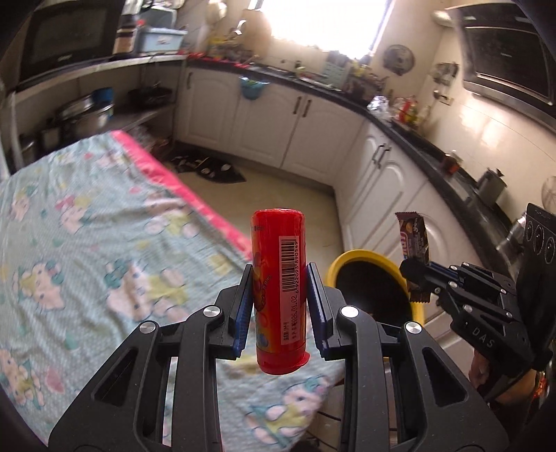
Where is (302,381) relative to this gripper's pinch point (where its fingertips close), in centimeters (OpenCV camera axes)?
(3.0, 15.9, 7.5)

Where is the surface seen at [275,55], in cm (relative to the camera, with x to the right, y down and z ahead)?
(-1.7, -141.2, 142.7)

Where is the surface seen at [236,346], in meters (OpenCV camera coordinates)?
(-0.015, 0.046, 0.068)

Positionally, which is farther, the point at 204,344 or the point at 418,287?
the point at 418,287

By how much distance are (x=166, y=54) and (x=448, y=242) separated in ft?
5.279

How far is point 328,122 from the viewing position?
4.156 ft

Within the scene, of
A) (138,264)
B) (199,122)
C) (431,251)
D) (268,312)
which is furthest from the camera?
(199,122)

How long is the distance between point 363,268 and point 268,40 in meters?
1.857

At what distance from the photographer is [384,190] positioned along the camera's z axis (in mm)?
859

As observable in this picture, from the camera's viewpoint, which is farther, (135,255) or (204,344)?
(135,255)

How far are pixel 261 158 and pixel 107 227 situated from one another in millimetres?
1339

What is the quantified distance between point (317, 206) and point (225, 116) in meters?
0.904

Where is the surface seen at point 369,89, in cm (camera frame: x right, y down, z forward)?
(76.2, -109.2, 141.5)

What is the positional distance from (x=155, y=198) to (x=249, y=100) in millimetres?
1148

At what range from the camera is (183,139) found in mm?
1444

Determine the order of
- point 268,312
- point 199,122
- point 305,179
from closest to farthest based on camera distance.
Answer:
point 268,312 < point 199,122 < point 305,179

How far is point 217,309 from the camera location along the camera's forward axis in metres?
0.080

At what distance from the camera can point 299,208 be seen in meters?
1.441

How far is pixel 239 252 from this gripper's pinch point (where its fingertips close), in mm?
201

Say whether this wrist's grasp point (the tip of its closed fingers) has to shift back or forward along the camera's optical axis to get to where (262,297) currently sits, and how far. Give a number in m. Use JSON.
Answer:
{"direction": "back", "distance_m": 0.031}

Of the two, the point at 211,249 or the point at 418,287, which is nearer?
the point at 418,287

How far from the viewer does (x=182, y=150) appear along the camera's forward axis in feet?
4.783

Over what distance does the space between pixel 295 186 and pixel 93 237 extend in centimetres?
146.1

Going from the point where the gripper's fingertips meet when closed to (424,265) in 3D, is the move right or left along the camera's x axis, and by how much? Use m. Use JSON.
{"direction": "right", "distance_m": 0.117}

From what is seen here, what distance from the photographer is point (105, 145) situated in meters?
0.403

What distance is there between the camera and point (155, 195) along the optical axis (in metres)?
0.341

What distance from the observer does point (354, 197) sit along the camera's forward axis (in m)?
1.163
